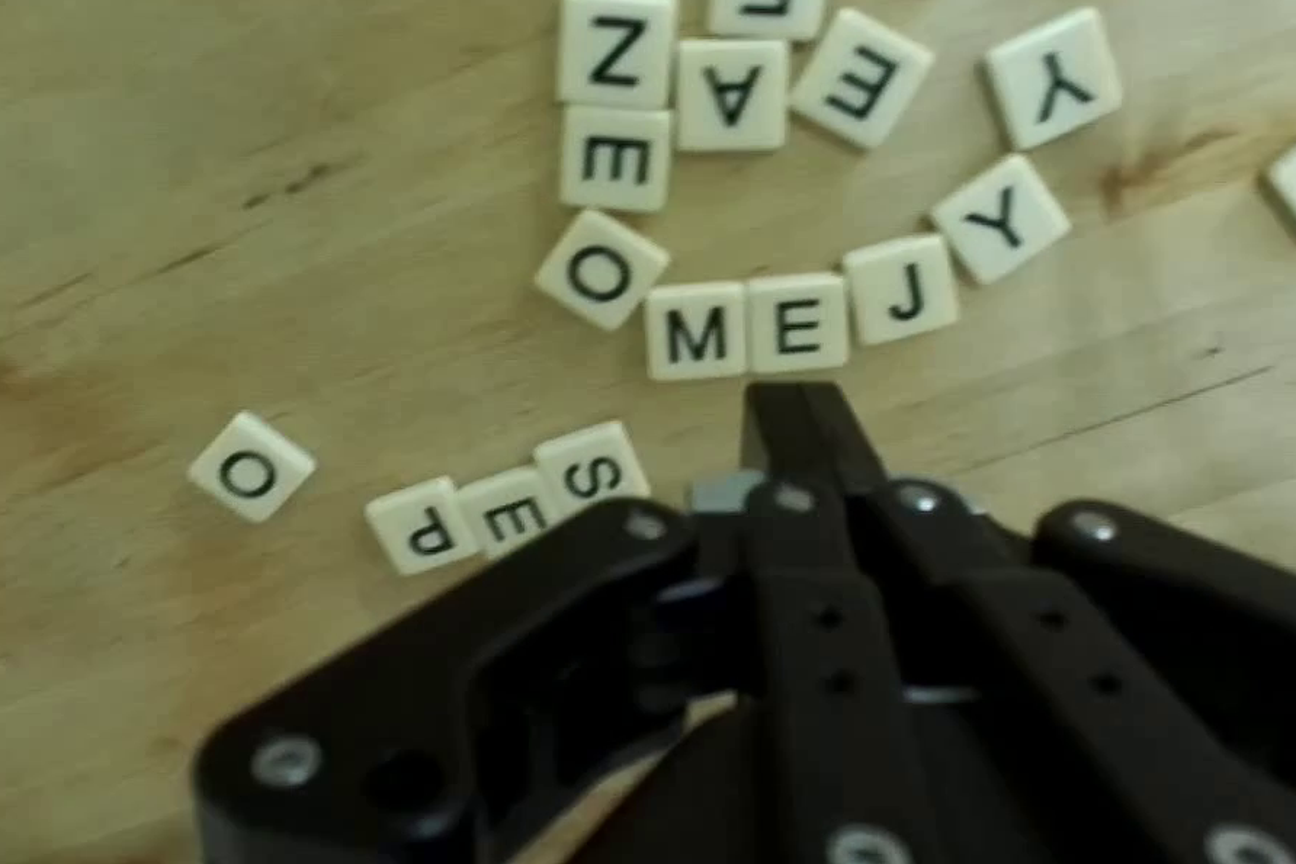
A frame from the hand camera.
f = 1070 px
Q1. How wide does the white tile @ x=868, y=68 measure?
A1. 0.019 m

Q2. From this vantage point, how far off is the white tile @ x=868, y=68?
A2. 0.180 m

